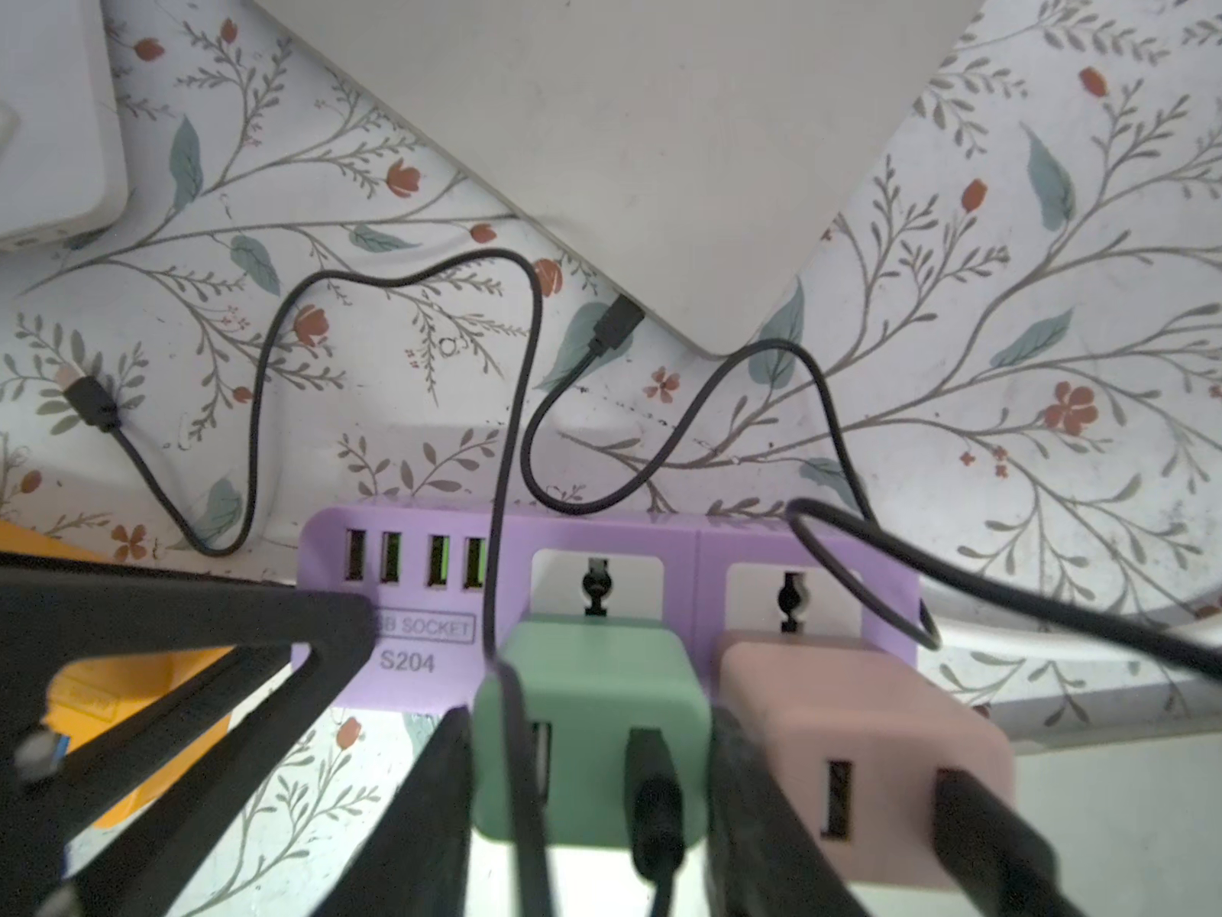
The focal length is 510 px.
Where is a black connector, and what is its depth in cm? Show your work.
Location: (88, 396)
Edges: (75, 381), (114, 430)
Span in pixels = sqrt((114 - 75)^2 + (430 - 381)^2) = 63 px
Actual span: about 1.9 cm
Distance = focal length * actual span / span in pixels = 510 * 1.9 / 63 = 15.4 cm
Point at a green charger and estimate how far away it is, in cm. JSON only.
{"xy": [597, 692], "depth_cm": 9.0}
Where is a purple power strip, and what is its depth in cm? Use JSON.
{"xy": [424, 670], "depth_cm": 13.1}
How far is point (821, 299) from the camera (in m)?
0.16
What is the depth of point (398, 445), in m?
0.17
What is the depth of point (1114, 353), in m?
0.16
